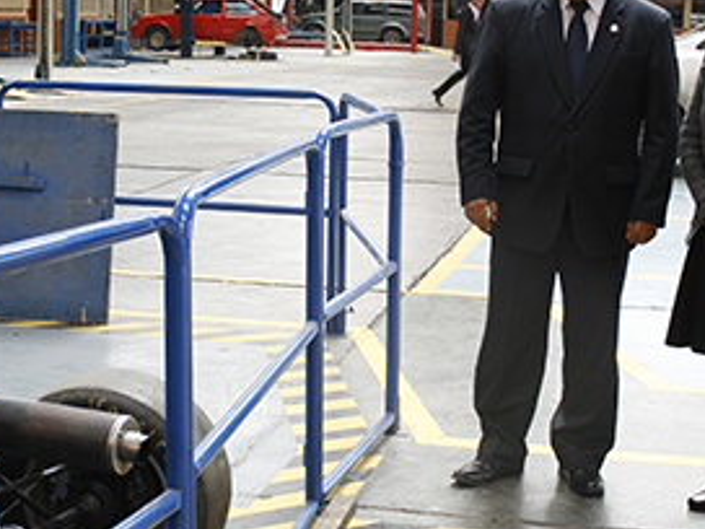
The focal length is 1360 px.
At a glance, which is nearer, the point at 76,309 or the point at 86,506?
the point at 86,506

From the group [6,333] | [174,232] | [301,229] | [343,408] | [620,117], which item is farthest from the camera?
[301,229]

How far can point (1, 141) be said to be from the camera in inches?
265

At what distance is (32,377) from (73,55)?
79.2 ft

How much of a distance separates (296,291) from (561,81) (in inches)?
147

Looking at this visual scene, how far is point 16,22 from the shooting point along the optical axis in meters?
34.2

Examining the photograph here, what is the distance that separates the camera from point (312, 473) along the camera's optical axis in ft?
13.6

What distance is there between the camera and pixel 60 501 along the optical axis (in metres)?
3.23

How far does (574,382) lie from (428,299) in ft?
10.3

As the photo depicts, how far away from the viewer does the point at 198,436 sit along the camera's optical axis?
11.7ft

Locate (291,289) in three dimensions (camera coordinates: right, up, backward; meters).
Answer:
(-0.35, -0.14, -7.85)

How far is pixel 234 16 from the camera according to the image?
36952 millimetres

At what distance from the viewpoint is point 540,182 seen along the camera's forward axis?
170 inches

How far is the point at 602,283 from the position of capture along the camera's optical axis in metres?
4.38

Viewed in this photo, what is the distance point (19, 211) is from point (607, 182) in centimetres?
351

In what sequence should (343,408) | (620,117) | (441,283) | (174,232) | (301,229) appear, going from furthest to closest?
(301,229)
(441,283)
(343,408)
(620,117)
(174,232)

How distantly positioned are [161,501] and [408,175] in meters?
10.5

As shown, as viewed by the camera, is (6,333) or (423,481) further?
(6,333)

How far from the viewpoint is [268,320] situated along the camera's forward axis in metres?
7.03

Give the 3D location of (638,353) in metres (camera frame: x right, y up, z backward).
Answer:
(1.35, -0.42, -6.51)

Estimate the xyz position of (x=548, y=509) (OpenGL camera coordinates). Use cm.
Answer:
(62, -78, -439)

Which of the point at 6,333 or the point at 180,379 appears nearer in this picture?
the point at 180,379

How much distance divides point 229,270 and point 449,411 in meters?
3.10
